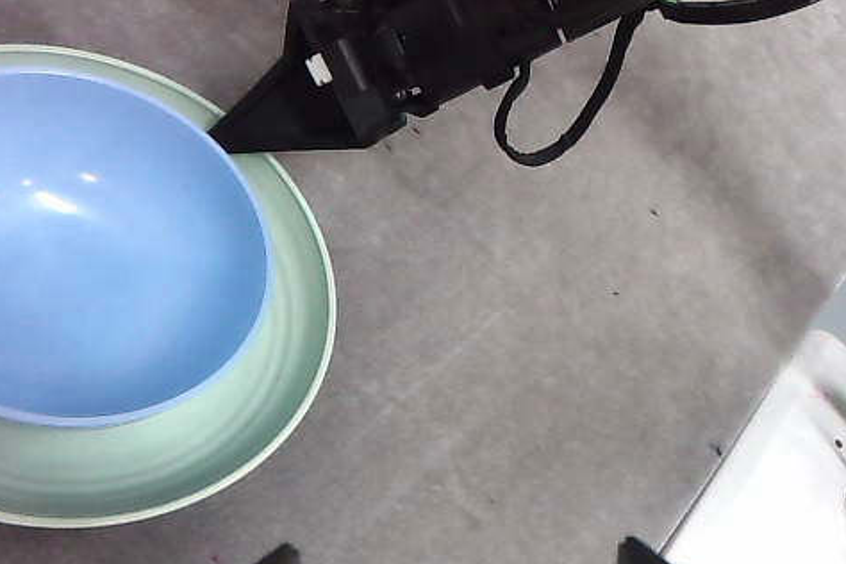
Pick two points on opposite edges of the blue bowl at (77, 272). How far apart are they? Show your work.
True size: about 12.8 cm
Opposite edges: (74, 75), (74, 423)
Size in pixels = 423 - 75 = 348 px
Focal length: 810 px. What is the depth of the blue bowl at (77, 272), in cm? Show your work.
Distance = focal length * true size / size in pixels = 810 * 12.8 / 348 = 29.8 cm
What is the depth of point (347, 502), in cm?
35.0
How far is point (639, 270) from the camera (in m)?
0.496
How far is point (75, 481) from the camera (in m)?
0.282
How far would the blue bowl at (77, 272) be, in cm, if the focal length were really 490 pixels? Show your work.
Distance = focal length * true size / size in pixels = 490 * 12.8 / 348 = 18.0 cm
